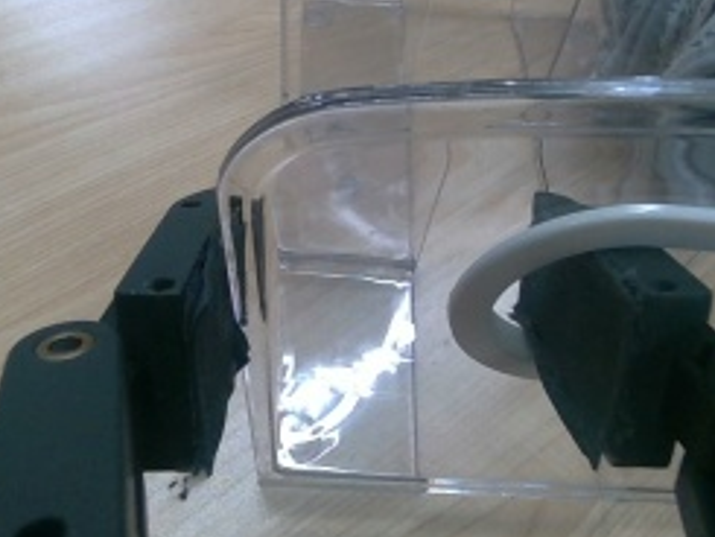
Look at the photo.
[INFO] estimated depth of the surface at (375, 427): 7.7 inches
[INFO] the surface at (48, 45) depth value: 10.9 inches
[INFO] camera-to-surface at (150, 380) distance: 3.1 inches
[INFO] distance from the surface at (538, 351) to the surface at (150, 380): 2.4 inches
